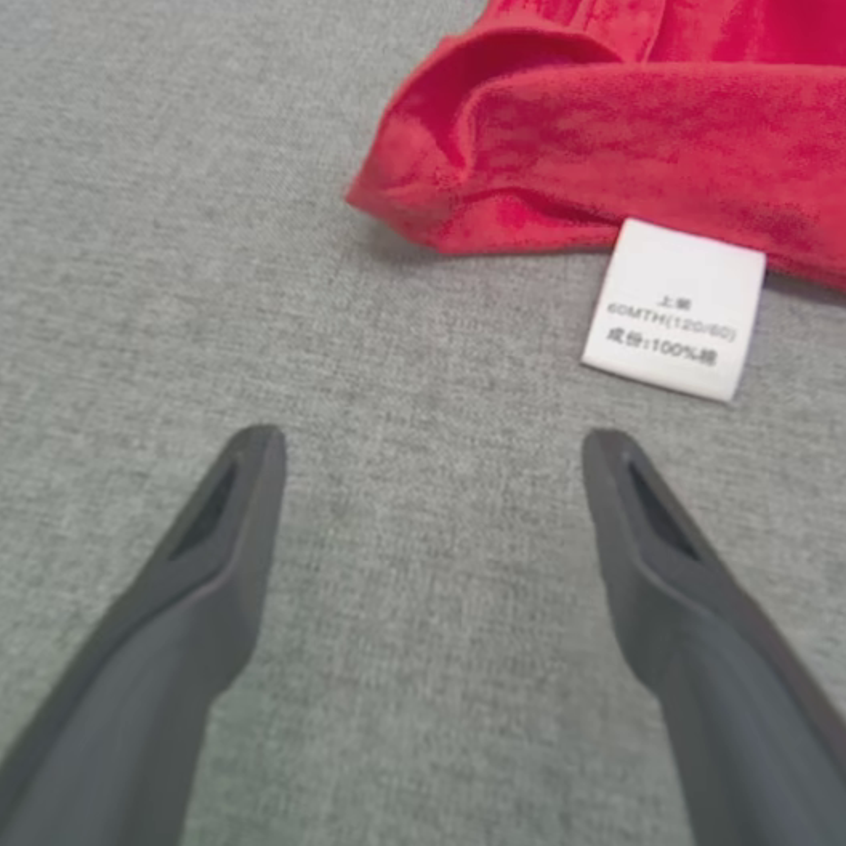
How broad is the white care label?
Around 1.1 in
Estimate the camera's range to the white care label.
Around 5.4 in
